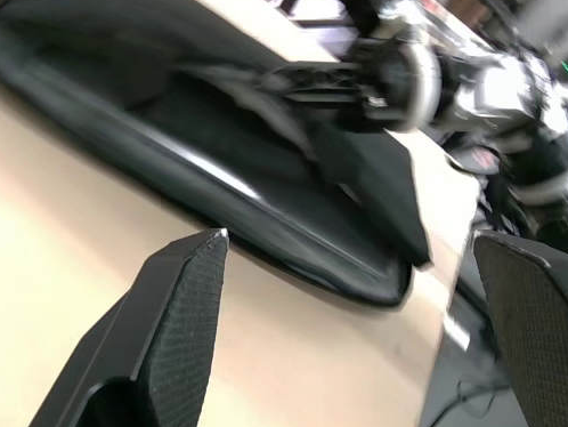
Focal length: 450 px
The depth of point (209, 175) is 316 mm.
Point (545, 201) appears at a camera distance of 349 mm.
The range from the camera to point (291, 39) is 691 mm.
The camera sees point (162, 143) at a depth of 310 mm.
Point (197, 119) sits 339 mm from the camera.
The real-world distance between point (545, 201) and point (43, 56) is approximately 392 mm.
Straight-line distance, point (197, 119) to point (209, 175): 51 mm.
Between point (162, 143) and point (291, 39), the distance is 452 mm.
